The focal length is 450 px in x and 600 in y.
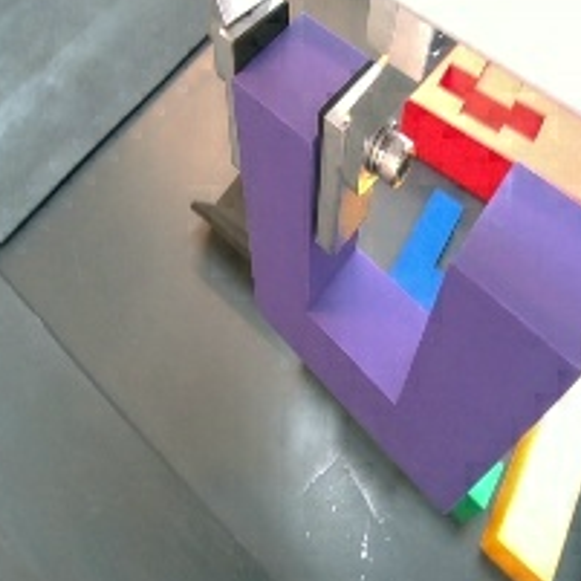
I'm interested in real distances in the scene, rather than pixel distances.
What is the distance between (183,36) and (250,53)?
0.479m

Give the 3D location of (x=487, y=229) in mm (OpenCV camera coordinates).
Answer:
(44, -10, 102)

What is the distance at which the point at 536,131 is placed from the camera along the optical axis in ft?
1.552

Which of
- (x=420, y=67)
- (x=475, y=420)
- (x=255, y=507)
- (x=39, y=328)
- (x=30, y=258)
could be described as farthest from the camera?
(x=30, y=258)

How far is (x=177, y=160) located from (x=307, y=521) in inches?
12.36

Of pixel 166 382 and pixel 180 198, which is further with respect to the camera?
pixel 180 198

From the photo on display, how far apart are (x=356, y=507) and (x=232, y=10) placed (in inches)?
12.30

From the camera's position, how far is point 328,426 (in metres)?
0.387

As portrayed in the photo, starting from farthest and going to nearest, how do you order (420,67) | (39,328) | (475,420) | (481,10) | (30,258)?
(30,258), (39,328), (475,420), (420,67), (481,10)

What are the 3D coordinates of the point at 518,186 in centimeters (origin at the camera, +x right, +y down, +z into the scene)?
(5.3, -1.8, 10.7)

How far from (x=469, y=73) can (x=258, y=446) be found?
36.2 cm

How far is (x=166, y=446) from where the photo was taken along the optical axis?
377 mm

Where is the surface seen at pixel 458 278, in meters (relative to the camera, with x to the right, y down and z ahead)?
(0.037, -0.002, 0.101)

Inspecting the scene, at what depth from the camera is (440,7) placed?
0.238 ft

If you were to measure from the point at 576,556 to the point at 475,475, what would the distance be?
28.5cm

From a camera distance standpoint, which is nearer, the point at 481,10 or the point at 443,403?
the point at 481,10

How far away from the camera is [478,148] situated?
448 mm

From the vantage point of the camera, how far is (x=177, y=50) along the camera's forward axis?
21.52 inches

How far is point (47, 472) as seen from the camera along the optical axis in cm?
30.3

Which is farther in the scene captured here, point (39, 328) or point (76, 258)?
point (76, 258)

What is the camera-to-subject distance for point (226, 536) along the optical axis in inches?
13.46

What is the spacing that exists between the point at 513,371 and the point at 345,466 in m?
0.287

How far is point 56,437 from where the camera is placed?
326 millimetres
